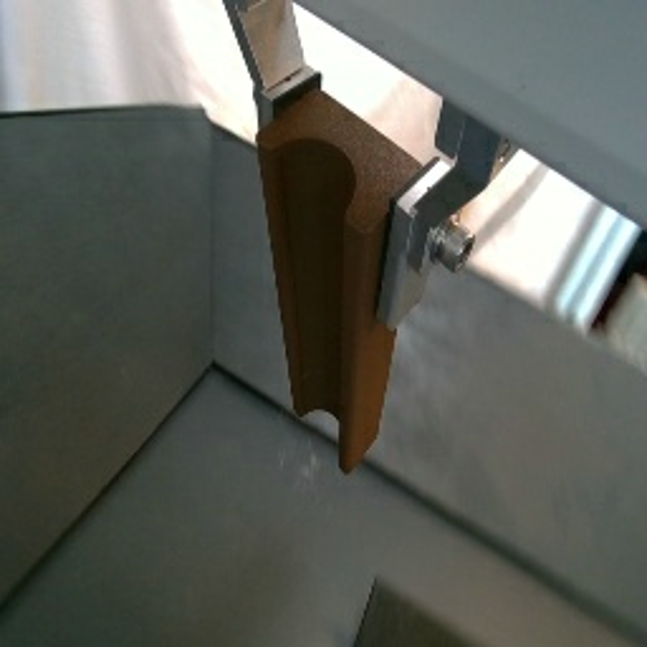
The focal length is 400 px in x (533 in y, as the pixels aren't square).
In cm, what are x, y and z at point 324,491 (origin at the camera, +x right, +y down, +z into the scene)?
(0.8, 11.7, 37.4)

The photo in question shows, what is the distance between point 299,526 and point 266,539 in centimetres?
3.2

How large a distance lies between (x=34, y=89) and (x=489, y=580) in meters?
0.852

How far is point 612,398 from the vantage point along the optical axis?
1.402ft

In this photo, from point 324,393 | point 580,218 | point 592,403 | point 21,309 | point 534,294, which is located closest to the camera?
point 324,393

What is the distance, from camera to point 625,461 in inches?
16.25

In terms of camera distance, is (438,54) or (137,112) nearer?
(438,54)

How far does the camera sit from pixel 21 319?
26.1cm

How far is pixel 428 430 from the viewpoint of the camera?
41.4 cm

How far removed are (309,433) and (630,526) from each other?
0.334 metres

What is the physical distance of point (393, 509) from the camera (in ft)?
1.272

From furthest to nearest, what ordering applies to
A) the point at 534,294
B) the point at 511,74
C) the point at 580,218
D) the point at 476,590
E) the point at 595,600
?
the point at 534,294 → the point at 580,218 → the point at 595,600 → the point at 476,590 → the point at 511,74

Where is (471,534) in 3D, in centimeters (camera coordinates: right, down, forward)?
(15.8, 15.9, 39.9)

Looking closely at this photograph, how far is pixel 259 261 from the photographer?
0.454 metres

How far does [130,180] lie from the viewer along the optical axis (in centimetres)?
36.4

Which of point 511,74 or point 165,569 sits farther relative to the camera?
point 165,569

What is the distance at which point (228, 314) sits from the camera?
0.439 metres

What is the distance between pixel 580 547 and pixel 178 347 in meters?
0.427

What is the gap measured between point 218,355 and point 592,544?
0.410m

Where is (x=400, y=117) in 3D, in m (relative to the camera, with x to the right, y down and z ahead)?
(0.107, -0.198, 0.499)

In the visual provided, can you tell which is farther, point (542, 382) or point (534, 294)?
point (534, 294)

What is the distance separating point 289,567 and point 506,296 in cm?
32.4

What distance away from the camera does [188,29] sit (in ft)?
1.796
